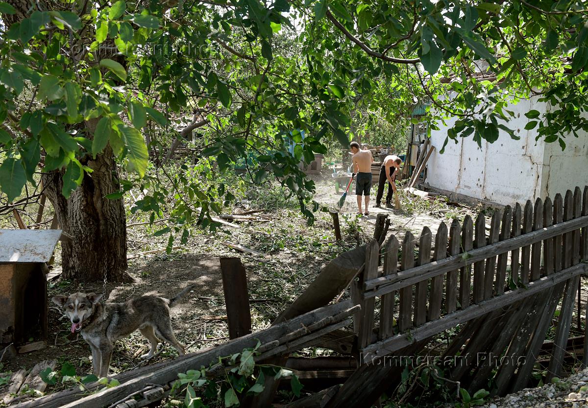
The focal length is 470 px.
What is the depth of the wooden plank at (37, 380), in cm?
417.2
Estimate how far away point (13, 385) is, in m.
3.992
